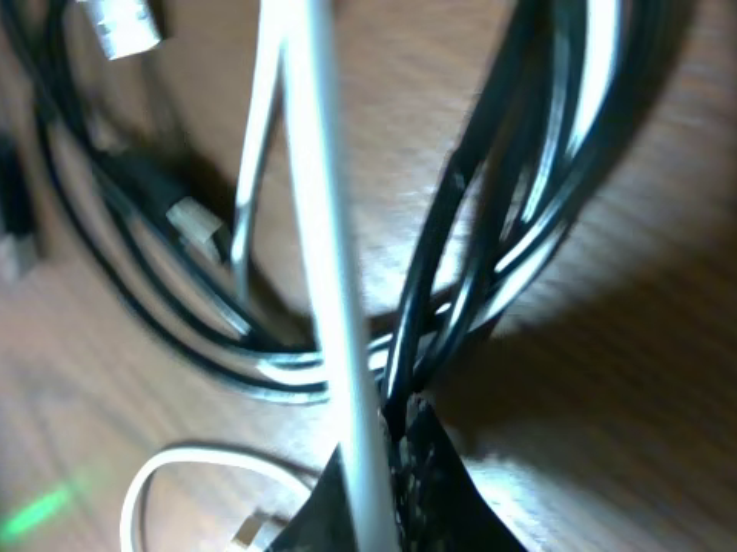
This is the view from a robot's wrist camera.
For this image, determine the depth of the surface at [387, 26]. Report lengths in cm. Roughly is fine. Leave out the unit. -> 9
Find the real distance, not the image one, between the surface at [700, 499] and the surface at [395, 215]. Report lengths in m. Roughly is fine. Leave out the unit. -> 0.07
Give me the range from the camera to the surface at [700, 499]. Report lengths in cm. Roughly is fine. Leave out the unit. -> 8
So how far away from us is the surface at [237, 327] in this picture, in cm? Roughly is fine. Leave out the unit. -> 12
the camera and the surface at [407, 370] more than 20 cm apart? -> No
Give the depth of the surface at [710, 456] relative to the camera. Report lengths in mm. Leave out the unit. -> 74
